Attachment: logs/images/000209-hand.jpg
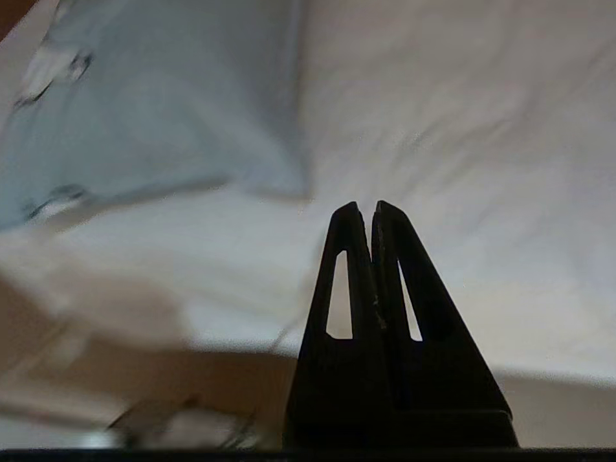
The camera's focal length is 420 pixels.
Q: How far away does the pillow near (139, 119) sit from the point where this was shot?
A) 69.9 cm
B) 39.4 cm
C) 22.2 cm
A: B
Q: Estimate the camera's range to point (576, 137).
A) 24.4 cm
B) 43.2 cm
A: B
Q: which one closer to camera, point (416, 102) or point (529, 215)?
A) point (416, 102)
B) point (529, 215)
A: B
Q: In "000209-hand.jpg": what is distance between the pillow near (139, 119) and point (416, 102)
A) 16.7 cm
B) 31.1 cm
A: B
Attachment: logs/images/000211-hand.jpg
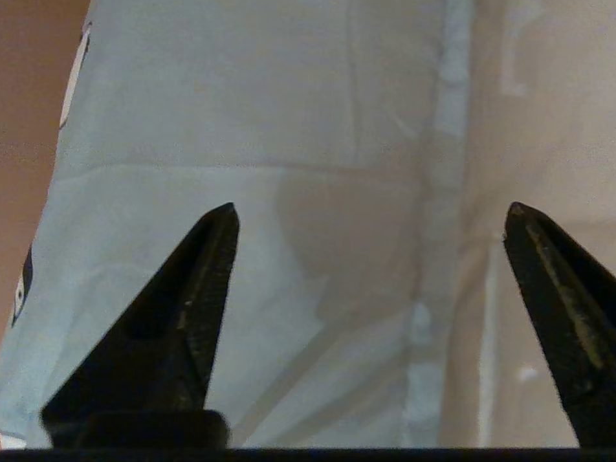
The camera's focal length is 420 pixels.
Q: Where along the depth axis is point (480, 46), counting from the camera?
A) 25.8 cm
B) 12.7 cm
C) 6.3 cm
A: A
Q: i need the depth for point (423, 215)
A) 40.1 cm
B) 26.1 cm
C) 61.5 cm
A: B
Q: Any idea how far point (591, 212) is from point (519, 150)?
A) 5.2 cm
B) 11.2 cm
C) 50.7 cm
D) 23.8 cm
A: A
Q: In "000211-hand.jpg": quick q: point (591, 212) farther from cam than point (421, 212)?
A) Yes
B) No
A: B
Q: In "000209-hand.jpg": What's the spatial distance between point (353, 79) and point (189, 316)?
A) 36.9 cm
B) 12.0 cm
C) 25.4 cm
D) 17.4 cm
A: A
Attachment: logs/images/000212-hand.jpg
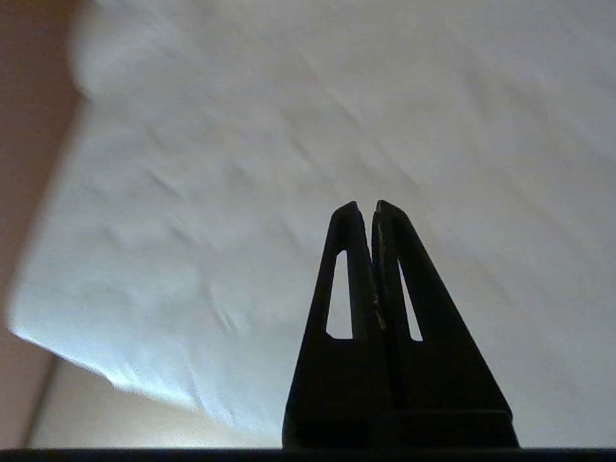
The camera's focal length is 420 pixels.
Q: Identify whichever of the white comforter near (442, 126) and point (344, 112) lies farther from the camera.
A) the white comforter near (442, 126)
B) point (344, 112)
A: B
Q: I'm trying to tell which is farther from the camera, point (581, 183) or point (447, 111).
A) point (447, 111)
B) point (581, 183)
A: A
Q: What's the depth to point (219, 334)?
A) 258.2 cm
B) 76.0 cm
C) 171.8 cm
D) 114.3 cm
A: B
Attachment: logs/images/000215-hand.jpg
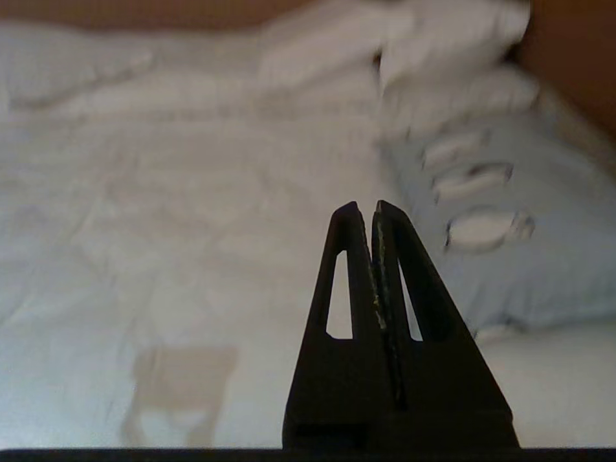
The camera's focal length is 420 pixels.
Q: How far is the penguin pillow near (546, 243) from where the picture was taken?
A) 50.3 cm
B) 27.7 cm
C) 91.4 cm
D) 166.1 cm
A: A
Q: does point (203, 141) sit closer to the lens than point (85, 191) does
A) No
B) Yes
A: A
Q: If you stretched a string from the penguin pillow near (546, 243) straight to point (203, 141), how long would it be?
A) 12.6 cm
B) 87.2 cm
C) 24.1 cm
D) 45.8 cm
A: B
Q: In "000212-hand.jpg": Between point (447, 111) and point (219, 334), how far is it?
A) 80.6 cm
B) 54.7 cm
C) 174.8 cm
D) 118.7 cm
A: B
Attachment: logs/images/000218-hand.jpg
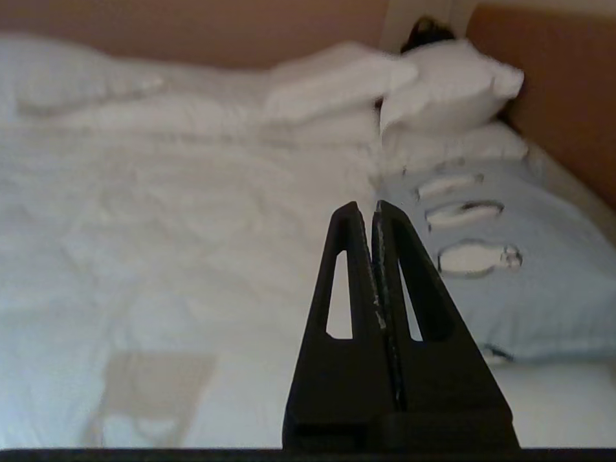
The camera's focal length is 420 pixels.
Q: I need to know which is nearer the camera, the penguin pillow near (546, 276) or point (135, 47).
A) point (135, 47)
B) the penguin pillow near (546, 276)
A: B
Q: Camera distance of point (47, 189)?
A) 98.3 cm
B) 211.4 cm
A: A
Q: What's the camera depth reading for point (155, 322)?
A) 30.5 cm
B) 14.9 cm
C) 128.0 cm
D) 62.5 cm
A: D
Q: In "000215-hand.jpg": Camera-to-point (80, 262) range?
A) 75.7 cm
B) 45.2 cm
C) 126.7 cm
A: A
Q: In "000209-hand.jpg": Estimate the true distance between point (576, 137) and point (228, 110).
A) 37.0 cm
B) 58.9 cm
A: A
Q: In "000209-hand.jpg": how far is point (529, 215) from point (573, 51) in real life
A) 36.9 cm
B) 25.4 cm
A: B
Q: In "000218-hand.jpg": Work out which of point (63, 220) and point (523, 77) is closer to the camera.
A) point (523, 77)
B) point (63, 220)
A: B
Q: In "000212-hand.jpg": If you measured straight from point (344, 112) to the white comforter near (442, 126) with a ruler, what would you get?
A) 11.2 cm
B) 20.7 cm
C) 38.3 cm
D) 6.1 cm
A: B
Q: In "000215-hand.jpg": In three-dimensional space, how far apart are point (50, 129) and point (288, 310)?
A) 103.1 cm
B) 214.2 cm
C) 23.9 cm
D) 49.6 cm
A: A
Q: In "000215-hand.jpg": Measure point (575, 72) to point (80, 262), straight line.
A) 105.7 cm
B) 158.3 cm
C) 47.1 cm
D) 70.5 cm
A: A
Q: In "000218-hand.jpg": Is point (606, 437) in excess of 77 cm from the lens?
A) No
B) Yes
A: A
